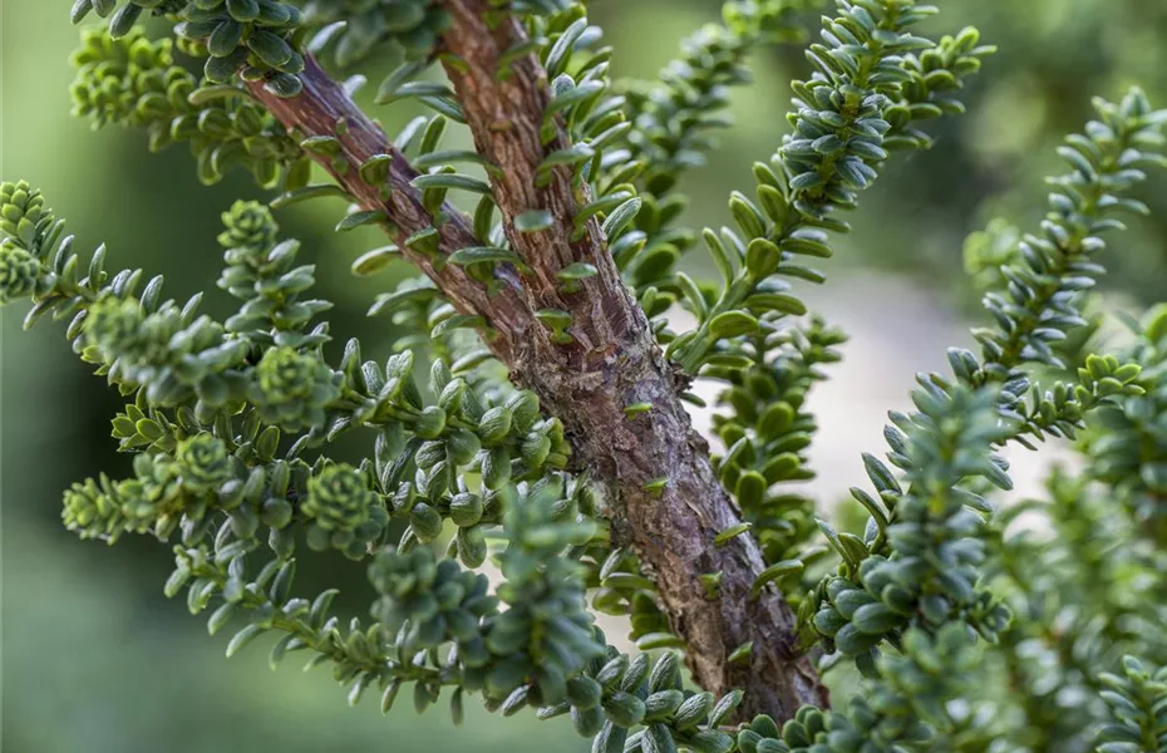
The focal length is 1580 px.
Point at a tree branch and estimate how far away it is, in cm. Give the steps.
Position in the image: (584, 367)
Endpoints: (313, 65), (794, 708)
Size in pixels = √((794 − 313)² + (708 − 65)²) = 803 px
Actual size ≈ 11.5 cm
Distance = focal length × actual size / size in pixels = 1580 × 11.5 / 803 = 22.6 cm
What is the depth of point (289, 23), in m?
0.213
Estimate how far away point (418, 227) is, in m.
0.228
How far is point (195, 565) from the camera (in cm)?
20.0
